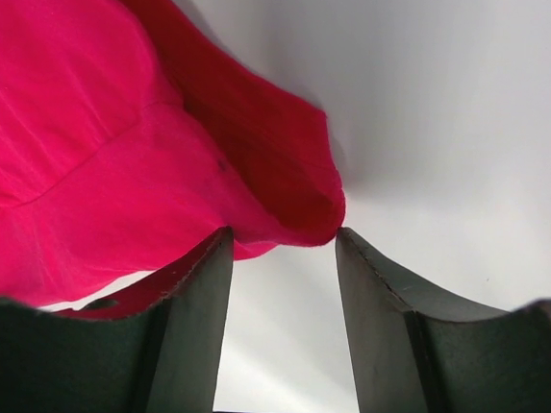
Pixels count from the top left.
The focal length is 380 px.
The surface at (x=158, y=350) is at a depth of 0.081m.
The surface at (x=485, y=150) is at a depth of 0.154m.
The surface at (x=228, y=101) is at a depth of 0.163m.
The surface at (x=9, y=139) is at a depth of 0.194m.
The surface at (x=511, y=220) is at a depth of 0.171m.
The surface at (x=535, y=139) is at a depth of 0.145m.
